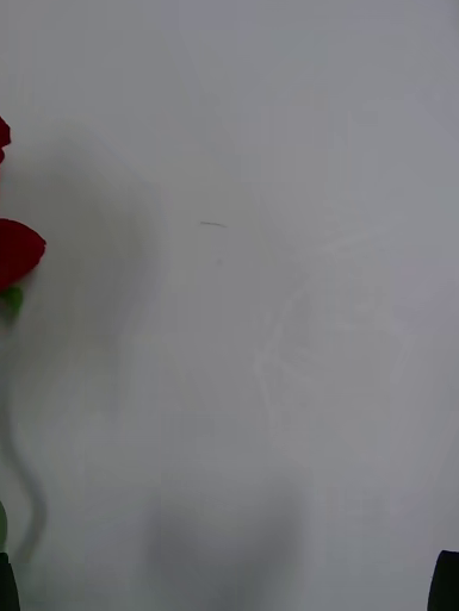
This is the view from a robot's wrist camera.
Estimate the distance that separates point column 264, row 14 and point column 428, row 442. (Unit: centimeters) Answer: roughly 15.2 centimeters
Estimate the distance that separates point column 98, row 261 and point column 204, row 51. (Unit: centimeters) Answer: roughly 7.7 centimeters
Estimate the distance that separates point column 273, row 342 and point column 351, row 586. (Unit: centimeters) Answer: roughly 8.6 centimeters
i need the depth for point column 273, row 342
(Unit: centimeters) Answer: About 15.4 centimeters.
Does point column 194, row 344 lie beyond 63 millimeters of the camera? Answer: yes
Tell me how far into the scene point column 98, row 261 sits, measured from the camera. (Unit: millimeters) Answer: Estimated at 150 millimeters.
